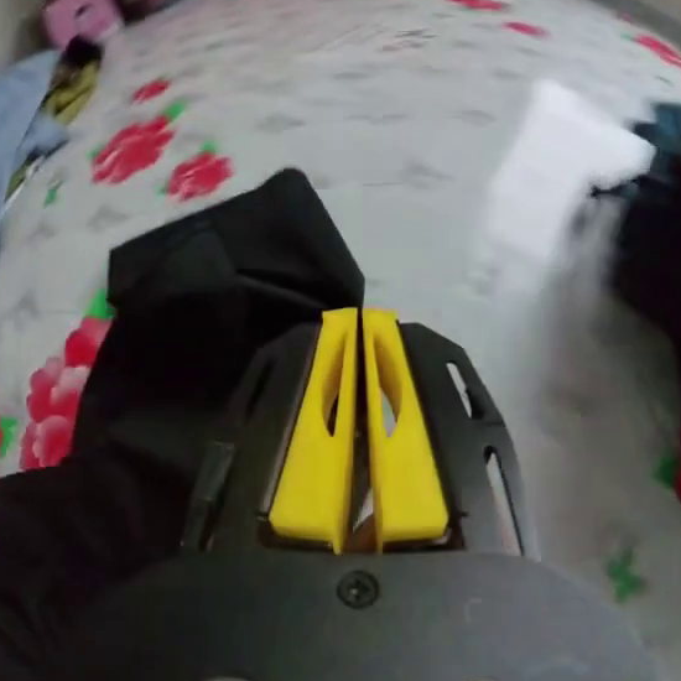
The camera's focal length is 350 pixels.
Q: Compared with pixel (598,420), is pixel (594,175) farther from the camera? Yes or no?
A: yes
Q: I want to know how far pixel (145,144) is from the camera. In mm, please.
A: roughly 401 millimetres
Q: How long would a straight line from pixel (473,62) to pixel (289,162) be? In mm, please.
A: roughly 359 millimetres
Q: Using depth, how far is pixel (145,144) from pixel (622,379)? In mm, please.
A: roughly 619 millimetres
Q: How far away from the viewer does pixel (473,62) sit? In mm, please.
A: roughly 412 millimetres
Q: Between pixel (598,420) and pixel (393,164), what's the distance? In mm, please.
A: roughly 306 millimetres
